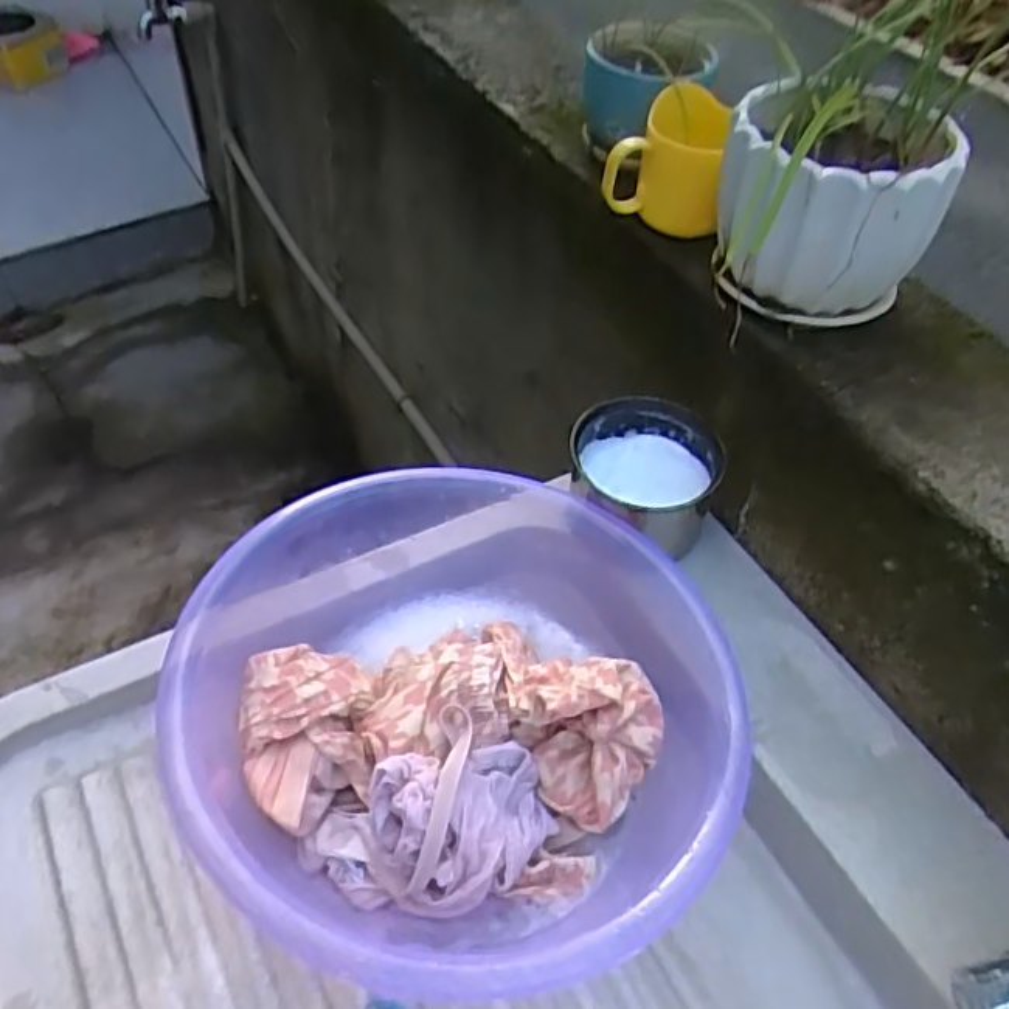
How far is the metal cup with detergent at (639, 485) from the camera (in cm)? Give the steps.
Edge pixels: (575, 421), (707, 510)
Actual span ≈ 11.5 cm
Apparent span = √((707 - 575)² + (510 - 421)²) = 159 px
Focal length ≈ 880 px
Distance = focal length · actual span / apparent span = 880 · 11.5 / 159 = 63.6 cm
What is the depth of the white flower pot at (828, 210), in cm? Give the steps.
Edge pixels: (720, 166), (943, 220)
Actual span ≈ 13.9 cm
Apparent span = √((943 - 720)² + (220 - 166)²) = 229 px
Distance = focal length · actual span / apparent span = 880 · 13.9 / 229 = 53.4 cm
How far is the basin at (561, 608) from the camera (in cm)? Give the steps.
Edge pixels: (156, 735), (750, 735)
Actual span ≈ 35.5 cm
Apparent span = 750 - 156 = 594 px
Distance = focal length · actual span / apparent span = 880 · 35.5 / 594 = 52.6 cm
